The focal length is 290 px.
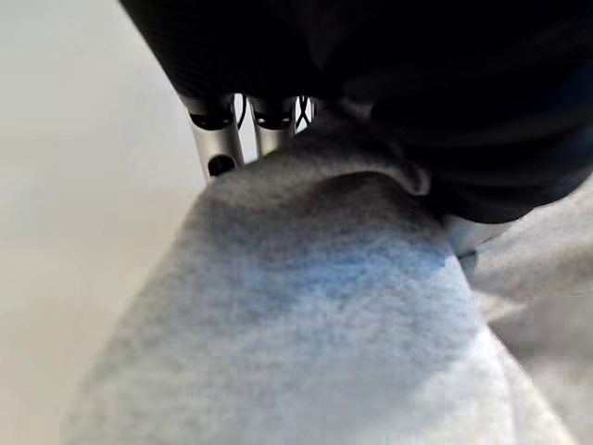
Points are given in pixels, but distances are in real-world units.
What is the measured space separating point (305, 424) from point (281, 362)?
0.55 inches

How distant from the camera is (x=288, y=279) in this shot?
82 millimetres

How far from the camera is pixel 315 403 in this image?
0.222ft

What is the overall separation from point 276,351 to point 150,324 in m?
0.032

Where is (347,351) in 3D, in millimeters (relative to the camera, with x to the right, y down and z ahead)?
(11, 29, 74)

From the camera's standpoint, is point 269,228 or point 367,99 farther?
point 269,228

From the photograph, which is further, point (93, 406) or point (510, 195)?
point (93, 406)

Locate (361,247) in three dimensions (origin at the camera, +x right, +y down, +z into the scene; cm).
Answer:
(1.7, 0.3, 8.6)

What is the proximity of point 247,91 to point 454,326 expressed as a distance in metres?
0.086

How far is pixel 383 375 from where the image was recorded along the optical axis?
0.239 feet

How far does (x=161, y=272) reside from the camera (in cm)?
8.0

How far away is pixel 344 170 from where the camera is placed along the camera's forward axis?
0.087 meters

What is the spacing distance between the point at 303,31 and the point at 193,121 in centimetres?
6.0

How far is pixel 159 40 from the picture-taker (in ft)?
0.217

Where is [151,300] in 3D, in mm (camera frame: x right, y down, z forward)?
(-39, 16, 75)

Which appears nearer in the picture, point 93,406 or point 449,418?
point 449,418

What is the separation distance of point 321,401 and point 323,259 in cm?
3.6

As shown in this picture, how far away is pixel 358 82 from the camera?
0.061 metres

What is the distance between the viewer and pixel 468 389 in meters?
0.075

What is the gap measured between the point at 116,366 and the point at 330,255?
0.197 ft

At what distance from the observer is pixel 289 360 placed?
2.81 inches
